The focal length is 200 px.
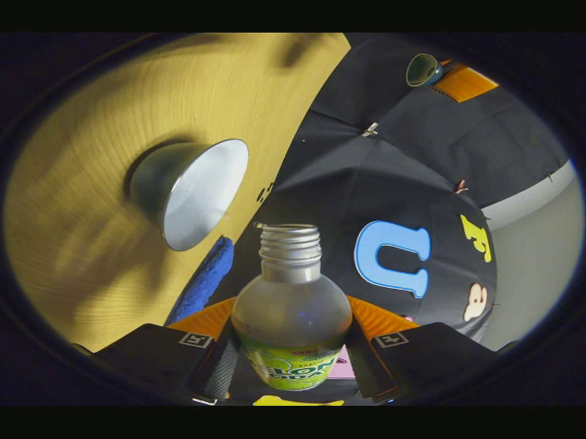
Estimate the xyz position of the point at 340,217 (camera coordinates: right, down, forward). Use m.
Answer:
(0.158, -0.008, 0.619)

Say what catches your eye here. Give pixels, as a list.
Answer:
- water bottle (292, 329)
- teacup (188, 192)
- lid (422, 69)

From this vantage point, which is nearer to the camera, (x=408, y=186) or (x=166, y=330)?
(x=166, y=330)

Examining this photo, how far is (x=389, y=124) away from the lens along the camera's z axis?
547mm

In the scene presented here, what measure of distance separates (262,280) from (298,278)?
18 mm

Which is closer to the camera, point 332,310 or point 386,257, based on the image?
point 332,310

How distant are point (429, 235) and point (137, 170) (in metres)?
0.810

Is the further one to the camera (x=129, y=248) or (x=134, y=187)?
(x=129, y=248)

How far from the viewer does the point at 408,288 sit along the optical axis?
1.665 feet

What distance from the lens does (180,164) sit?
7.2 cm

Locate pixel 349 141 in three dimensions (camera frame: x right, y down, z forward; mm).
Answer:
(194, -308, 595)

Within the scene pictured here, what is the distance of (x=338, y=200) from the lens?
63.9cm

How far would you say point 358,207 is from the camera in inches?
24.86

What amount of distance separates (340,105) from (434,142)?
0.383 meters

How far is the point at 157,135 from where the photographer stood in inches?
3.28

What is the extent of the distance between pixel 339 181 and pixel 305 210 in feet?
0.546

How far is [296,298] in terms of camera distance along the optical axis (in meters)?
0.080

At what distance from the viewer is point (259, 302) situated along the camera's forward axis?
0.082 metres
